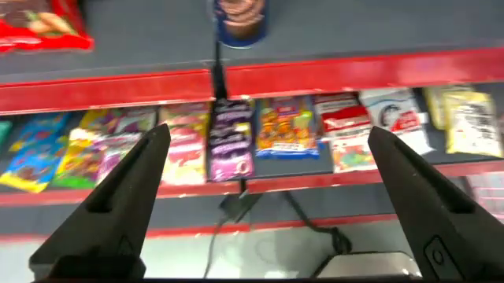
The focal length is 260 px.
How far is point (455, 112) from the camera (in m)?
0.69
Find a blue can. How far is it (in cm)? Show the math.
Pixel: (240, 14)
Edges: (216, 23), (266, 23)
Span in pixels = 266 - 216 = 50 px
Actual span ≈ 5.5 cm
Depth = focal length * actual span / span in pixels = 260 * 5.5 / 50 = 28.6 cm
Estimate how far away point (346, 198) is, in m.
1.01
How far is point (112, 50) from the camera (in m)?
0.31
